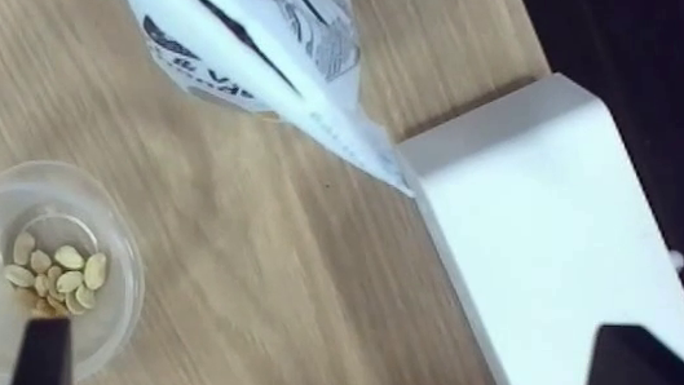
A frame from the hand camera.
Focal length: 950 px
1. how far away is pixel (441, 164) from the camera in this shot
15.6 inches.
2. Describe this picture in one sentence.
A wood-grain surface holds a round container with some nuts in it, a printed white packet and a smooth white box-like object, with dark gripper tips at the bottom edge.
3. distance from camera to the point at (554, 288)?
15.8 inches.
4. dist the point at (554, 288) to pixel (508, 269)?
0.8 inches.
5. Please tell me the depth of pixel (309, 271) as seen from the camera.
17.8 inches.
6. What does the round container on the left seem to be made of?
Clear plastic
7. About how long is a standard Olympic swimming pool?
50 metres
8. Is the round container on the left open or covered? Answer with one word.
Open
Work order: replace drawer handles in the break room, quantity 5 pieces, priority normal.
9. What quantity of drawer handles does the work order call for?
5 pieces
